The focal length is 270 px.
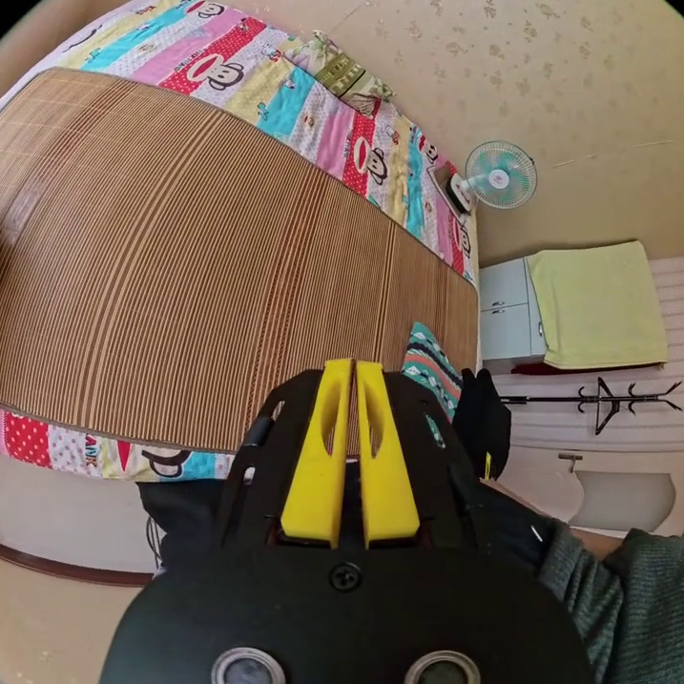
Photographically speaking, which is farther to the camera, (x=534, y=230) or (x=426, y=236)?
(x=534, y=230)

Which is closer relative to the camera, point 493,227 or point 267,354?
point 267,354

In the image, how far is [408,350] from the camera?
0.767 meters

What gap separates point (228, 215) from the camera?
0.504 m

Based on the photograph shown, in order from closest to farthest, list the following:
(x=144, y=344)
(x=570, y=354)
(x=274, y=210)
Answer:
1. (x=144, y=344)
2. (x=274, y=210)
3. (x=570, y=354)

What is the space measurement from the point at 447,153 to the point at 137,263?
4.829ft

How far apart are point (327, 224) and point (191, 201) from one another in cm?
33.7

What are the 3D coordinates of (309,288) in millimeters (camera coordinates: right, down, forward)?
(-74, -122, 607)

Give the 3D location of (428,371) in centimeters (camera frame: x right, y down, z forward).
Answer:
(24.3, 8.1, 72.4)

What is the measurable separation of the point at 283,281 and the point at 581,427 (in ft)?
6.781

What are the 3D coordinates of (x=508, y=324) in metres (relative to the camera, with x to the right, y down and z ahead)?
(1.211, -0.147, 1.732)

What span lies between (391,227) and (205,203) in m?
0.568

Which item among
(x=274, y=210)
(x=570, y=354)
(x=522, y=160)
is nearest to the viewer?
(x=274, y=210)

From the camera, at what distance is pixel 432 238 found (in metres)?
0.981

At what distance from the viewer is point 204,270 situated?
46.6cm

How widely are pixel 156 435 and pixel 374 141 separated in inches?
43.85

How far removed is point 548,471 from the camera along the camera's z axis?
1.411 metres

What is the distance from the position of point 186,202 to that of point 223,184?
0.318 feet

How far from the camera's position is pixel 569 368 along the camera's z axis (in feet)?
4.480

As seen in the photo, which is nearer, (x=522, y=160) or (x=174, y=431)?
(x=174, y=431)

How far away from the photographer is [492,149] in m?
0.895

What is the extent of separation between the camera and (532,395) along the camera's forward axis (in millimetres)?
1674

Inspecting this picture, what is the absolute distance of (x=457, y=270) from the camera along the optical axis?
1.060 m
